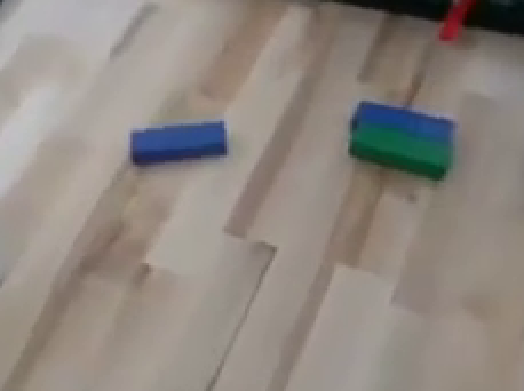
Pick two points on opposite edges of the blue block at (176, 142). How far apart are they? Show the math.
True size ≈ 7.5 cm
Edge pixels: (130, 148), (225, 136)
Size in pixels = √((225 - 130)² + (148 - 136)²) = 96 px
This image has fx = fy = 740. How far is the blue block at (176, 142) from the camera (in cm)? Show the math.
Depth = focal length × true size / size in pixels = 740 × 7.5 / 96 = 57.8 cm
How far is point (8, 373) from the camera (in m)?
0.49
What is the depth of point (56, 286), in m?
0.53
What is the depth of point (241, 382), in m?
0.48
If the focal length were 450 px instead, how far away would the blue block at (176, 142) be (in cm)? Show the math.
Depth = focal length × true size / size in pixels = 450 × 7.5 / 96 = 35.2 cm
